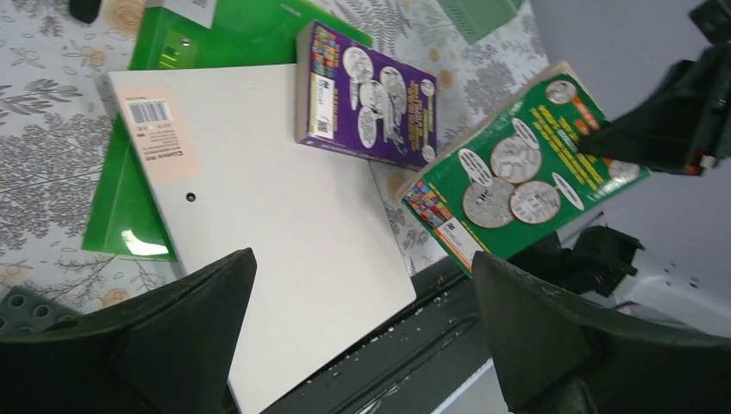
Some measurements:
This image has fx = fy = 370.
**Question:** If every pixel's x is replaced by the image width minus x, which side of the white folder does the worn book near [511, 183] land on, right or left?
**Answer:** left

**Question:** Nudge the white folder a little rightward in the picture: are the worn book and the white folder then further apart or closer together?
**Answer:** closer together

